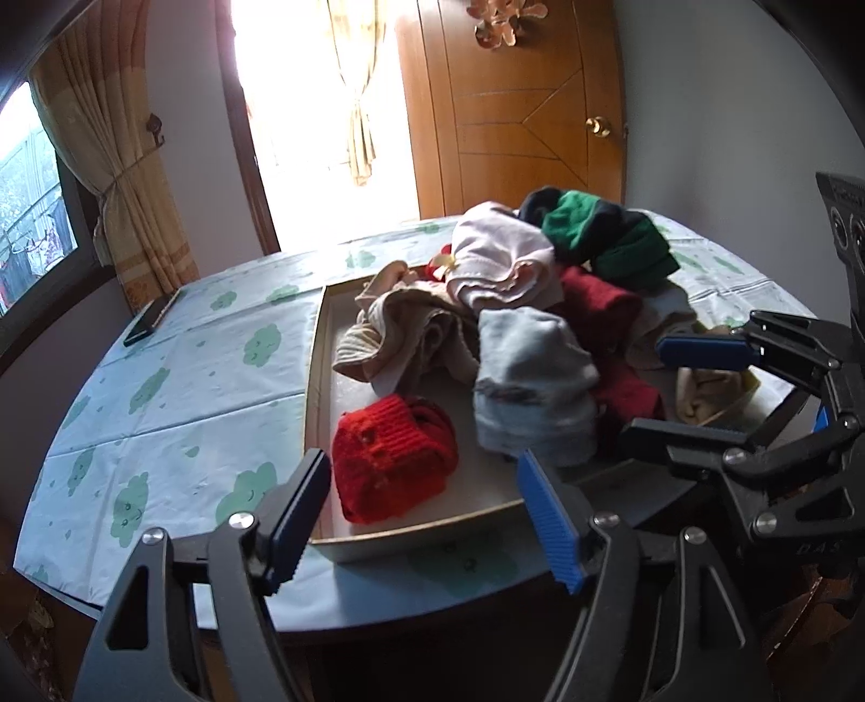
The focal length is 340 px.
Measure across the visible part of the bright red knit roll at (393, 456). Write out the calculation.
Physical size ≈ 5.7 cm
Opposite edges: (378, 399), (409, 511)
Size in the image = sqrt((409 - 378)^2 + (511 - 399)^2) = 116 px
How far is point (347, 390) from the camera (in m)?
0.228
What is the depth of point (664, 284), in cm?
19.5
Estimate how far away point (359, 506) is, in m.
0.137
